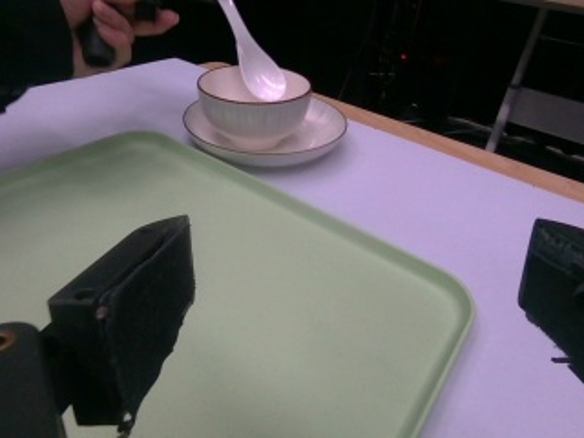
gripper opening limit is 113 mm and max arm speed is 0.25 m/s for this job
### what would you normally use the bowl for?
it's normally used for holding food like soup or rice.

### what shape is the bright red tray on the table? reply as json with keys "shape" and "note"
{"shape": "flat with rounded corners and a raised rim", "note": "the tray is pale green, not bright red"}

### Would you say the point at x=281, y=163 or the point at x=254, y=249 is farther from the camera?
The point at x=281, y=163.

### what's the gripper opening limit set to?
113 mm

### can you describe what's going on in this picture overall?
a gripper's dark jaws are in the foreground over a pale green tray on a light purple-white tabletop. behind the tray there's a white bowl with a dark rim on a matching saucer, with a white spoon at the bowl. a hand holding something black is at the top left, and the background is mostly dark.

